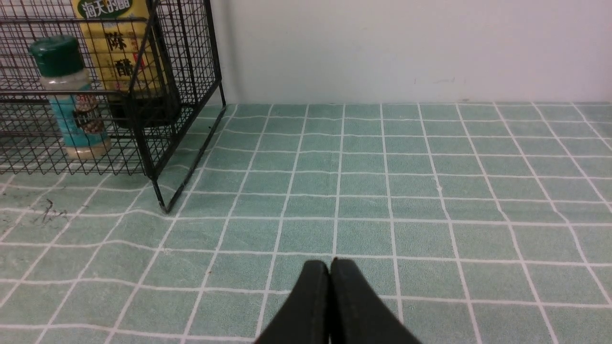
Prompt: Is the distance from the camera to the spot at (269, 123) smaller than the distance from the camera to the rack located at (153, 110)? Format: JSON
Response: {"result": false}

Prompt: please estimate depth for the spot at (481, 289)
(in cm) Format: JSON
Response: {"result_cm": 31.7}

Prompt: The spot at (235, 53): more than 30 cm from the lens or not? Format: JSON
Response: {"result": true}

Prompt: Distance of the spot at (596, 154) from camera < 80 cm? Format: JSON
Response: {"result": true}

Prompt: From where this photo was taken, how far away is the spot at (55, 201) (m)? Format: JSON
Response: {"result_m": 0.432}

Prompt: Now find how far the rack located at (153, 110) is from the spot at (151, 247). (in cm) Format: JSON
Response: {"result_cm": 13.5}

